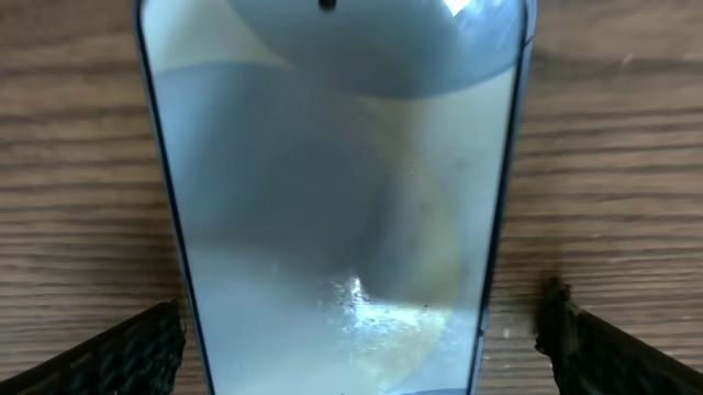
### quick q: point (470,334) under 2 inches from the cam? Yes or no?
No.

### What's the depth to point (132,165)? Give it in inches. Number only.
3.5

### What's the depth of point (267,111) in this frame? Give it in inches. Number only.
3.0

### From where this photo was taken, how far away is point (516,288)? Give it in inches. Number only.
3.8

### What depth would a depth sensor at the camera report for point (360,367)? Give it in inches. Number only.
4.0

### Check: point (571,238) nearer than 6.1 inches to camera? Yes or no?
Yes.

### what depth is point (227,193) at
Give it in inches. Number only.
3.3

